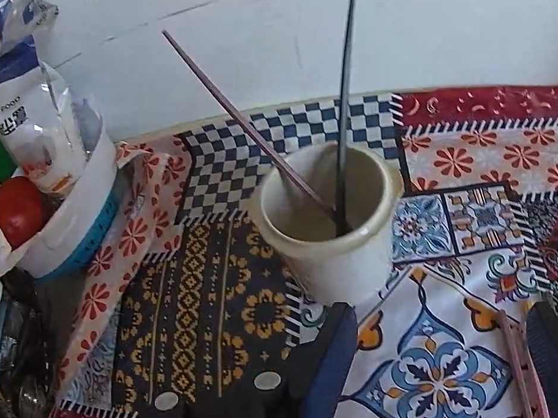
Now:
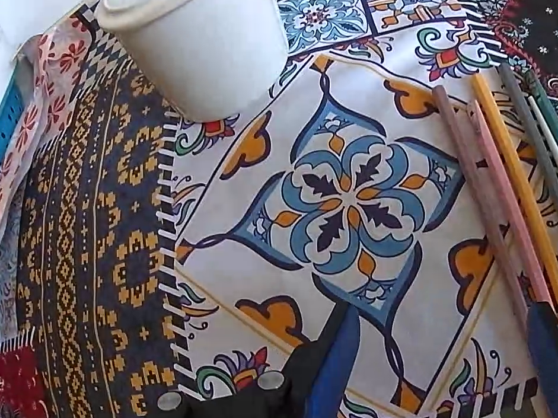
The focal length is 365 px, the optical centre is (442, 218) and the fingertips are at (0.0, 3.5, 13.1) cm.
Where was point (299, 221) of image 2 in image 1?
[403, 395]
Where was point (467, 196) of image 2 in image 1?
[513, 388]
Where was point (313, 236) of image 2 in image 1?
[413, 406]
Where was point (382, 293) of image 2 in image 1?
out of view
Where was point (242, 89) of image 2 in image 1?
[362, 293]
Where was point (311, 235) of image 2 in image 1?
[411, 405]
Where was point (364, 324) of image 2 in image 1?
out of view
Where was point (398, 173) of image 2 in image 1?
[471, 371]
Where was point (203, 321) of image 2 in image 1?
out of view
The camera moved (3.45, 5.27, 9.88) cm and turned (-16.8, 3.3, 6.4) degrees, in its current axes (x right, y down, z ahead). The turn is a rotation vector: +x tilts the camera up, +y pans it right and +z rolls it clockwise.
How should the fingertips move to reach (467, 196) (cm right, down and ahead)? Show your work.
In image 1: (513, 388)
Lens distortion: too large to triangulate
Depth by eye: about 16.8 cm
Right of the camera = (x - centre x) * depth / focal length = (467 - 442) * 16.8 / 365 = 1.2 cm
Down from the camera = (y - centre y) * depth / focal length = (196 - 218) * 16.8 / 365 = -1.0 cm
From the fingertips = (right, down, depth) - fingertips = (1.2, -1.0, 16.8) - (0.0, 3.5, 13.1) = (1.2, -4.5, 3.7) cm
If I closed now, would that point be between the fingertips? no
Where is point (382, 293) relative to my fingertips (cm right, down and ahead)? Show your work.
In image 1: out of view, so can't triangulate
Depth by eye: about 15.0 cm
Right of the camera = (x - centre x) * depth / focal length = (382 - 442) * 15.0 / 365 = -2.5 cm
Down from the camera = (y - centre y) * depth / focal length = (293 - 218) * 15.0 / 365 = 3.1 cm
From the fingertips = (right, down, depth) - fingertips = (-2.5, 3.1, 15.0) - (0.0, 3.5, 13.1) = (-2.5, -0.4, 1.9) cm
If I closed now, would that point be between the fingertips? no
